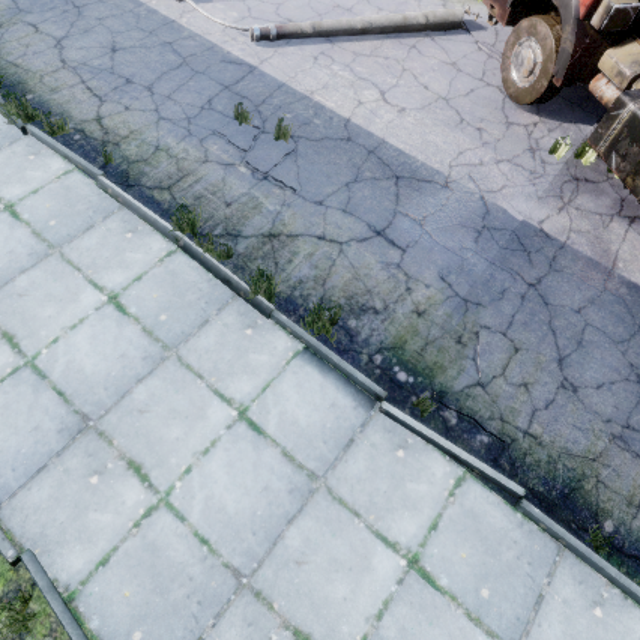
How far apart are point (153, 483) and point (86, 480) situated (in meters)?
0.60

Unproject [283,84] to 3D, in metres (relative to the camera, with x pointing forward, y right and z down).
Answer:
(7.54, -0.61, -3.86)

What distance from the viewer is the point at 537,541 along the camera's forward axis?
14.9 ft

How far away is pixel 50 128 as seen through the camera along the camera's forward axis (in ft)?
20.8

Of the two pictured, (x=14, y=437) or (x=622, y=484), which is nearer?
(x=14, y=437)

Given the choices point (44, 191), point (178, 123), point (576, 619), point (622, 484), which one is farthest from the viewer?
point (178, 123)

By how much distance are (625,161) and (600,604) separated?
4822 millimetres

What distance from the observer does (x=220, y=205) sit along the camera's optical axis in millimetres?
6143

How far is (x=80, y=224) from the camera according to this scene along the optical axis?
577 centimetres

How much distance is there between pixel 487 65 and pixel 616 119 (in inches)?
133

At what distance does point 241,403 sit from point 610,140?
18.2 ft

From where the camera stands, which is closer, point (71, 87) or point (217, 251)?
point (217, 251)

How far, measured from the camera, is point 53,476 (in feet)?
14.4

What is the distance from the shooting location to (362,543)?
439 centimetres

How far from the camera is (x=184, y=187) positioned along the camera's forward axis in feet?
20.5

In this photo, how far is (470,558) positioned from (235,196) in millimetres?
4810

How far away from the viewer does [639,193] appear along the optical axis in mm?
5801

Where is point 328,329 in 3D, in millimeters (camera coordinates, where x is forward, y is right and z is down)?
(5379, 84, 88)

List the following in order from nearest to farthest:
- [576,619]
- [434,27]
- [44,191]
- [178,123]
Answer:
1. [576,619]
2. [44,191]
3. [178,123]
4. [434,27]

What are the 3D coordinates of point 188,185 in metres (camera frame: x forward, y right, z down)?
(6.26, -1.77, -1.81)

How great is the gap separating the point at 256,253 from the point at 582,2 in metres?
5.37

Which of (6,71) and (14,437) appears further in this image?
(6,71)

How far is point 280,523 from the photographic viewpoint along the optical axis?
439cm
